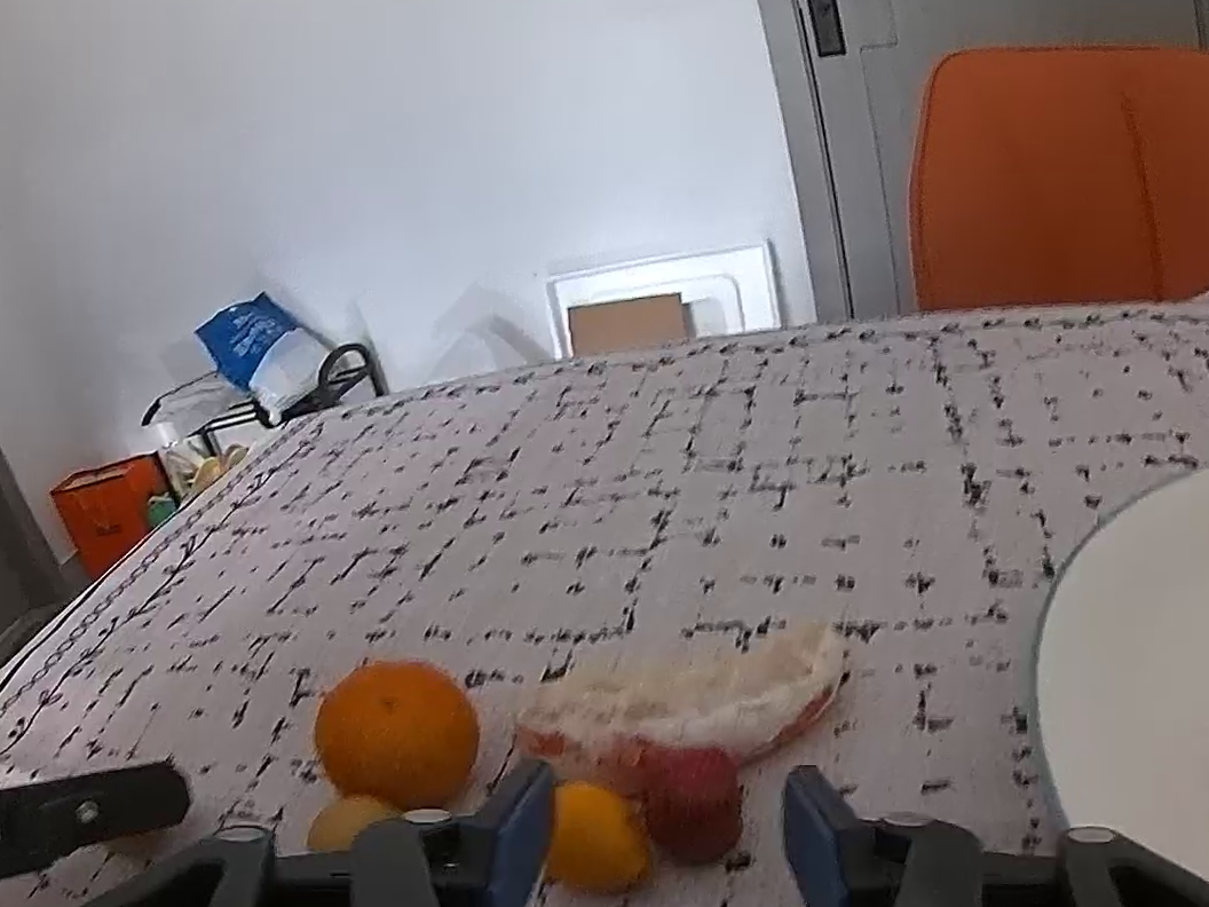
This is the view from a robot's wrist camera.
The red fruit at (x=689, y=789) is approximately 2.1 centimeters in width.
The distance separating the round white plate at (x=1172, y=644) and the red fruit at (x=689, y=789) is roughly 11.7 centimeters.
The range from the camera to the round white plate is 17.4 centimeters.
